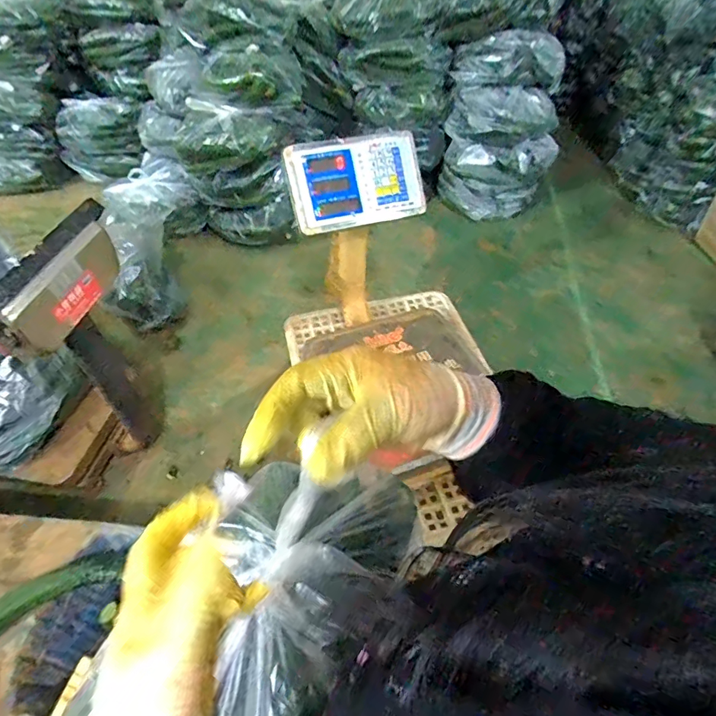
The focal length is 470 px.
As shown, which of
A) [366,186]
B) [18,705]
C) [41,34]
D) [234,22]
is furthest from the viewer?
[41,34]

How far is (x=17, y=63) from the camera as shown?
1688 mm

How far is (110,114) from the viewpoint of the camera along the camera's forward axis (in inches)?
65.21

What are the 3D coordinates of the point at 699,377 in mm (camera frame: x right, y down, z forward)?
(904, 53, 1233)

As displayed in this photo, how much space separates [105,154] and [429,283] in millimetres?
1329

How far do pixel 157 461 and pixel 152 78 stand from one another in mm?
1369

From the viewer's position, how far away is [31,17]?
5.397ft

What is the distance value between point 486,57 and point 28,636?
175.1 cm

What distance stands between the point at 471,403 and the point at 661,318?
4.022 ft

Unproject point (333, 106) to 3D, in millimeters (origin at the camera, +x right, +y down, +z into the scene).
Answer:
(-81, -843, 1560)

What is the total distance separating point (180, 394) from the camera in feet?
3.616

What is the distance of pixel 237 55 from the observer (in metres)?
1.329

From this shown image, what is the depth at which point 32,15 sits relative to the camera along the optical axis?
5.389ft

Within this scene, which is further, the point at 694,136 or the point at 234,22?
the point at 694,136

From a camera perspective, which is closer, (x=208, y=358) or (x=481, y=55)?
(x=208, y=358)

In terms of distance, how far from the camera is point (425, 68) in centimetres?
139.7

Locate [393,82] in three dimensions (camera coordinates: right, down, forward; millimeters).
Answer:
(115, -880, 1487)

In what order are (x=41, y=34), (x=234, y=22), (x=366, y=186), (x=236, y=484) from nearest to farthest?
(x=236, y=484), (x=366, y=186), (x=234, y=22), (x=41, y=34)

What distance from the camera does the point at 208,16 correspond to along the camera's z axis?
4.201 feet

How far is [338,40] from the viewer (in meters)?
1.465

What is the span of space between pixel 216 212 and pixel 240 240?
114 mm

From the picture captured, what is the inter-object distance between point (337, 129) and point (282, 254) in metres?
0.478

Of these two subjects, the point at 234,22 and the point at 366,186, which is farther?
the point at 234,22
